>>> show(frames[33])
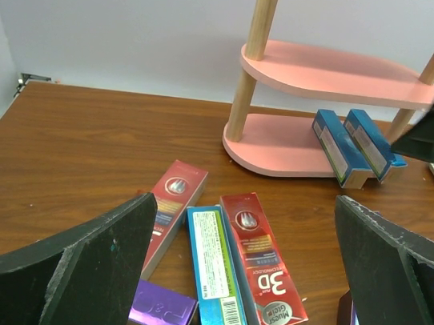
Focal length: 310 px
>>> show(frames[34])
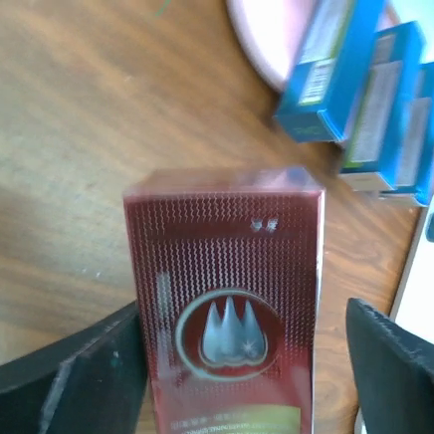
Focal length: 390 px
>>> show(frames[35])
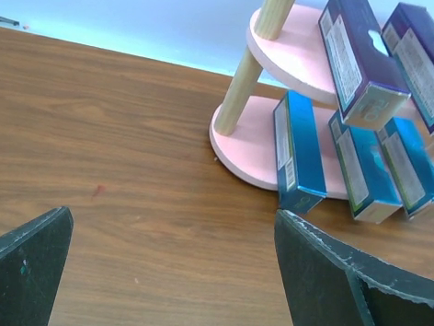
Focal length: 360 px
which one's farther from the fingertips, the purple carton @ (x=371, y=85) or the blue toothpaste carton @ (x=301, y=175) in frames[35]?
The blue toothpaste carton
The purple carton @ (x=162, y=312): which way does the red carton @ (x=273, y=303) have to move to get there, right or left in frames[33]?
Left
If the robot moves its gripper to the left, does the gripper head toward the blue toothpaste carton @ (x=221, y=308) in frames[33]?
Yes
